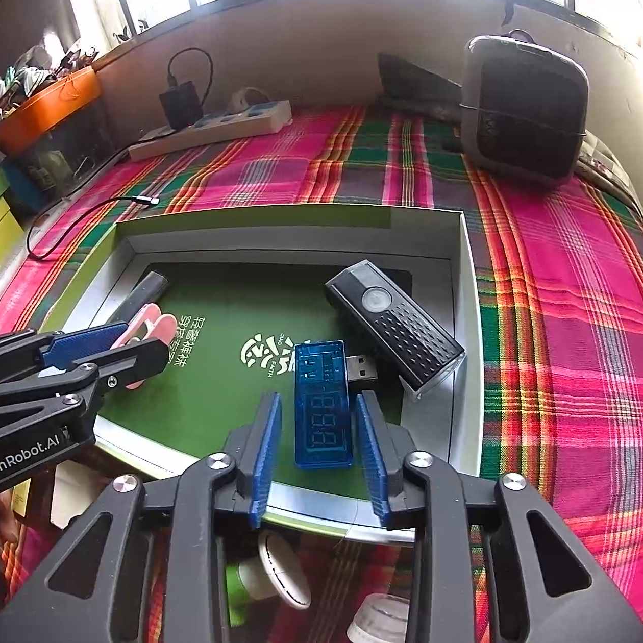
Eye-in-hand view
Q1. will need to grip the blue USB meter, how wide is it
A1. approx. 21 mm

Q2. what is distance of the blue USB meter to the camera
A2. approx. 122 mm

